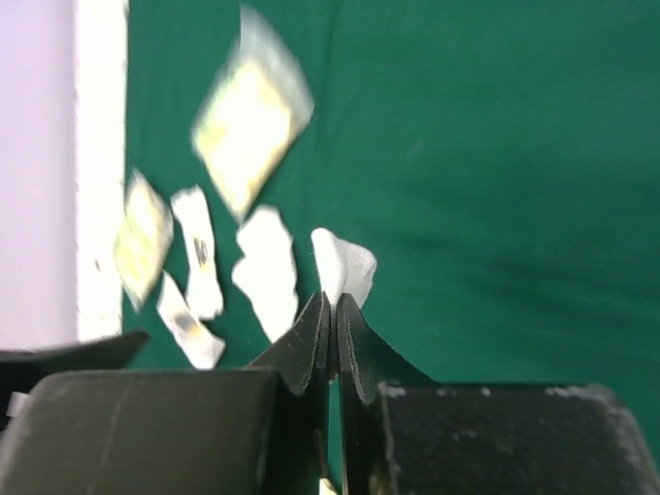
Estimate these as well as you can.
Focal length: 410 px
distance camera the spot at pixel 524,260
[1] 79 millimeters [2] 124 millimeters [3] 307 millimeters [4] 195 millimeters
4
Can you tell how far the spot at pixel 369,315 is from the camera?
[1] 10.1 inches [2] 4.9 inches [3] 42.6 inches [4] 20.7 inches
1
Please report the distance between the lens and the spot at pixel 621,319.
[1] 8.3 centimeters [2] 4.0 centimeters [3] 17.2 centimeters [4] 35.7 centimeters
3
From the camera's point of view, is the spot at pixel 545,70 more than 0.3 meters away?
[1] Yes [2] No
2
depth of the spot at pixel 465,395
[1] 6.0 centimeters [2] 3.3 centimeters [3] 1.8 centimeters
2
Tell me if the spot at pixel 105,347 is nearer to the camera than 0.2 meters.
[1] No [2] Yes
1
